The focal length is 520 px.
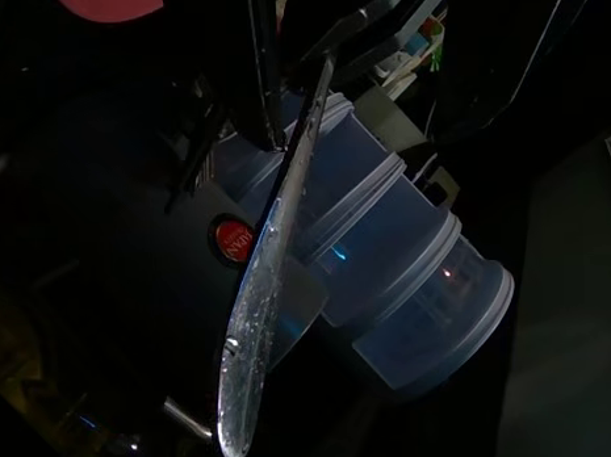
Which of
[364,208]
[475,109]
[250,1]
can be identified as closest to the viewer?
[250,1]

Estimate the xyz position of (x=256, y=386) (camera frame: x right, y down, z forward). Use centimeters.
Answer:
(-0.9, 3.0, 9.9)

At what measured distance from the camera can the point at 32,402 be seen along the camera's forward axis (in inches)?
15.78

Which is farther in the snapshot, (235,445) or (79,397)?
(79,397)

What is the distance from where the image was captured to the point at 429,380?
2.039ft

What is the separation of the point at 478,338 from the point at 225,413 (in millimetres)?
577

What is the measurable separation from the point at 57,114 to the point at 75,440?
0.821 ft

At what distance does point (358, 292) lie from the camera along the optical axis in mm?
635

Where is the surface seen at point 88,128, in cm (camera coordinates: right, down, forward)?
(-16.2, -7.5, 38.5)

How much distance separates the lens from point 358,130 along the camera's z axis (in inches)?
26.97

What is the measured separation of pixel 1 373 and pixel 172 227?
0.569 feet

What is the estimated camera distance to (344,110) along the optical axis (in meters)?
0.692

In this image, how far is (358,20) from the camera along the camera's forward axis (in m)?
0.108

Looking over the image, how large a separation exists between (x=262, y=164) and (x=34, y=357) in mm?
302

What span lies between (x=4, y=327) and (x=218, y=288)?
0.610 feet

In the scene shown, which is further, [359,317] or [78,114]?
[359,317]

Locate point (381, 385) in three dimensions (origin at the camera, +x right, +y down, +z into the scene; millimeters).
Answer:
(94, 193, 646)

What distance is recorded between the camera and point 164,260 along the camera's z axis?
381 millimetres

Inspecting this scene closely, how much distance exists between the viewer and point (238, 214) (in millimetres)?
423

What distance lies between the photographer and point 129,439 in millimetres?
426

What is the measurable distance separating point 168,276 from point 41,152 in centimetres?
13.1

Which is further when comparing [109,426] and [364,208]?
[364,208]

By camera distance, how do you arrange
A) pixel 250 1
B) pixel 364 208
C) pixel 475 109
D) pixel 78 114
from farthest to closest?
1. pixel 364 208
2. pixel 78 114
3. pixel 475 109
4. pixel 250 1
